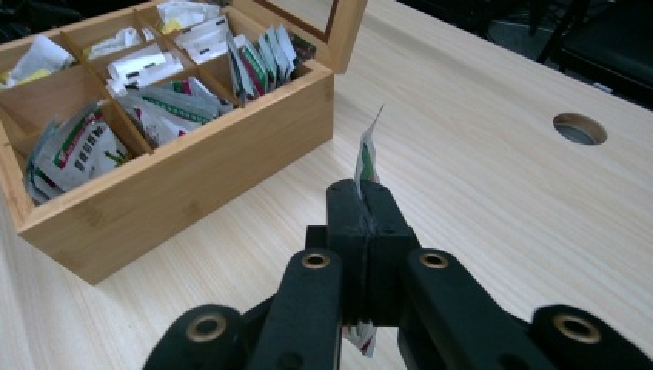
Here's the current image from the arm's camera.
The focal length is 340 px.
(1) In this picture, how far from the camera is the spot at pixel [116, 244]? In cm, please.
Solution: 22.8cm.
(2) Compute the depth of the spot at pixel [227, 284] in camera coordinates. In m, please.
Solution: It's about 0.238m away.
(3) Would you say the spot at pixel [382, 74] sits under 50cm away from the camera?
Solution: yes
